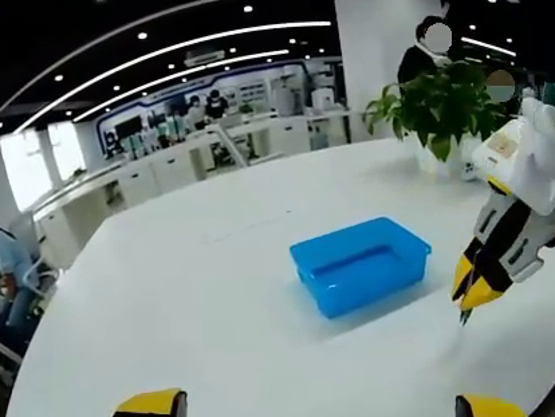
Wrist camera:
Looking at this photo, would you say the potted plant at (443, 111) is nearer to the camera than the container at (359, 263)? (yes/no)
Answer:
No
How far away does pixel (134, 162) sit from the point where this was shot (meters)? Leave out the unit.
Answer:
2.468
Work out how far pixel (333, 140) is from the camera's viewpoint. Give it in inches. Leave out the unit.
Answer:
163.0
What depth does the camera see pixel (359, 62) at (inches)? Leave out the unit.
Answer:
119.1
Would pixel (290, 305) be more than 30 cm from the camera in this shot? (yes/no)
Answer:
Yes
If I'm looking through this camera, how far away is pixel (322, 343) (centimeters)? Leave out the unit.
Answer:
29.8
